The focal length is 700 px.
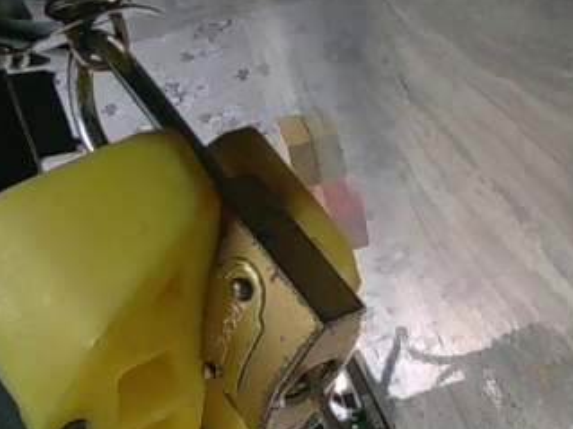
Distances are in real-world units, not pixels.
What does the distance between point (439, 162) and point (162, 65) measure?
58.0 centimetres

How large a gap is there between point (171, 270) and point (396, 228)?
13.5 centimetres

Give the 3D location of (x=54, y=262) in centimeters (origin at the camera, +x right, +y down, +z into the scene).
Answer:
(-2.9, 0.6, 9.2)

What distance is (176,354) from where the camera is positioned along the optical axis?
0.319 feet

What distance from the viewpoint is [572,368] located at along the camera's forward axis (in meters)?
0.10

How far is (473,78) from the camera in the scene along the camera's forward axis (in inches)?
4.46

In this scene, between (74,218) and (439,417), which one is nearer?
(74,218)

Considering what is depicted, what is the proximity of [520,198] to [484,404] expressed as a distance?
0.08 m

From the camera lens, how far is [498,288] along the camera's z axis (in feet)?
0.43

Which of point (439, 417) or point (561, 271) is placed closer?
point (561, 271)

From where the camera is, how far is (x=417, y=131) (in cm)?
15.8

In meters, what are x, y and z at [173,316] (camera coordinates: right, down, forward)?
(-0.014, 0.013, 0.093)

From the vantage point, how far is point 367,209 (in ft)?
0.85

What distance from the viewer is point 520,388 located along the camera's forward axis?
13.5 centimetres

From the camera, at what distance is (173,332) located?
0.09 metres

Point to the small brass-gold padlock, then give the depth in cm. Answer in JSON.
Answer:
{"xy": [261, 313], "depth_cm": 9.0}

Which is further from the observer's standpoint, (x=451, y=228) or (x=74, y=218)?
(x=451, y=228)
